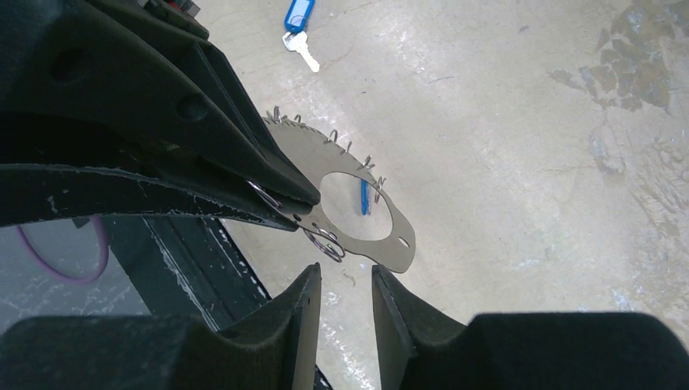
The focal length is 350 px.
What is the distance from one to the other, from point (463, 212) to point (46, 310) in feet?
1.48

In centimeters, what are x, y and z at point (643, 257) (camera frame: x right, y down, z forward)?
(28.7, 5.7, 34.2)

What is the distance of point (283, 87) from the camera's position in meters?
0.37

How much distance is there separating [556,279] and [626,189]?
0.366ft

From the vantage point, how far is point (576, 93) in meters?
0.35

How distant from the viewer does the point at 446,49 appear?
0.36 metres

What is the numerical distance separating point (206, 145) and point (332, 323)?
0.29 metres

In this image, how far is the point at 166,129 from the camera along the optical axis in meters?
0.09

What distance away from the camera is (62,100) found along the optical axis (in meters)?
0.07

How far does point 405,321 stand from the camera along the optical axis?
0.08m

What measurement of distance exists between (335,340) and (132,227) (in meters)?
0.24

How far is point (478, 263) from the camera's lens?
0.35m

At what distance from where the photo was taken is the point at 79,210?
92 millimetres

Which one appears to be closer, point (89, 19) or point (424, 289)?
point (89, 19)

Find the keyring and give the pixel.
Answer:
[320, 158]

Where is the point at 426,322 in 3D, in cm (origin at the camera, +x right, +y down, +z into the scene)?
(1.7, 2.8, 8.0)

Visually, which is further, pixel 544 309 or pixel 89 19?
pixel 544 309

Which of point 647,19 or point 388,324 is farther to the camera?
point 647,19
